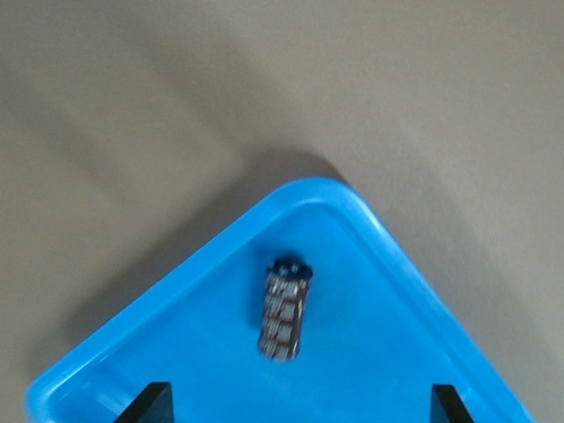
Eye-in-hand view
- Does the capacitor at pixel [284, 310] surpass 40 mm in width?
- No.
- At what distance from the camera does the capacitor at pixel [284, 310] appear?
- From where the picture was taken, the capacitor at pixel [284, 310] is about 27 cm away.
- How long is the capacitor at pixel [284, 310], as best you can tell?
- The true length of the capacitor at pixel [284, 310], not its pixel size, is 7 cm.
